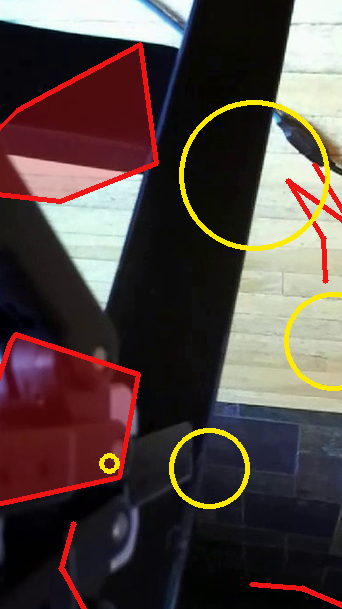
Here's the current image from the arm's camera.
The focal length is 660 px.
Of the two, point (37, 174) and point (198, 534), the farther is point (198, 534).
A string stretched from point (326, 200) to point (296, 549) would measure 1.64 m.
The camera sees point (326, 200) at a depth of 1.00 m.
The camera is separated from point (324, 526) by 2.06 m.
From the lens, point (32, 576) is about 0.09 m away.
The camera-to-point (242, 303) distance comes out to 1.23 m.
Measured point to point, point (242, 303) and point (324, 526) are 1.15 m apart.
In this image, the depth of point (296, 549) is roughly 2.27 m.
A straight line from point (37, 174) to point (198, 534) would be 1.63 m long.
